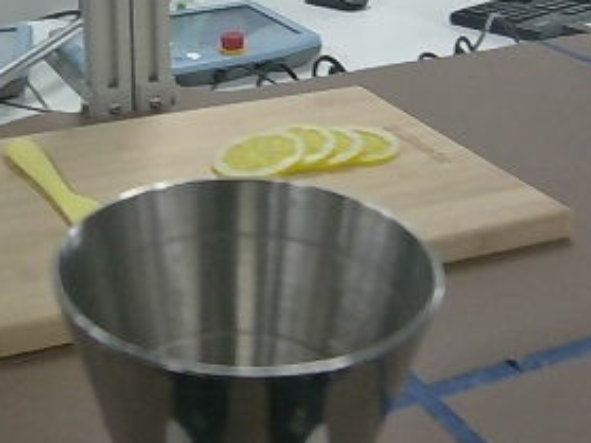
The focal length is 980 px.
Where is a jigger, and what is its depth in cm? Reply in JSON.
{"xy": [251, 314], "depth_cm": 16.2}
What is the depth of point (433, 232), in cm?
52.7
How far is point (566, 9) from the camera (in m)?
1.316
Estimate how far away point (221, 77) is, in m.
1.129
